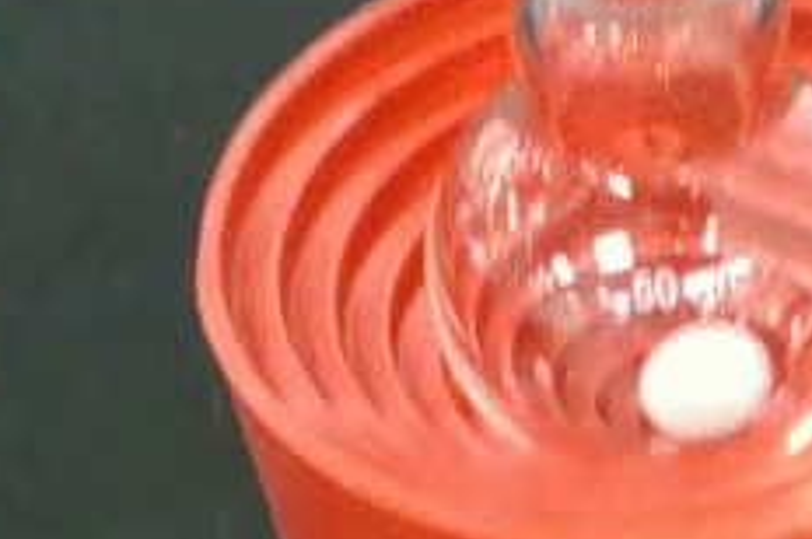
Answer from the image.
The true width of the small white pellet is 0.5 in.
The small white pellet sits 8.1 in from the camera.
